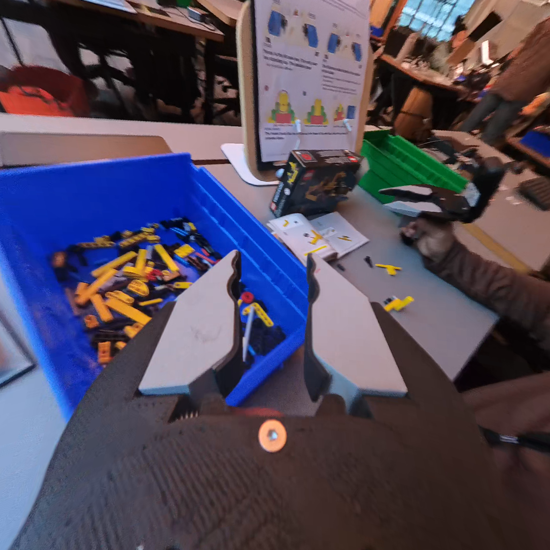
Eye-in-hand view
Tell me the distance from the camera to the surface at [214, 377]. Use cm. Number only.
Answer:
7
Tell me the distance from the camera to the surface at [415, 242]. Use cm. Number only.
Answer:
56
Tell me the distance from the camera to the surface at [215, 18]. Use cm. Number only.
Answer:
136
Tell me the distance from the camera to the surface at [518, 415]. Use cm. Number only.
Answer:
29
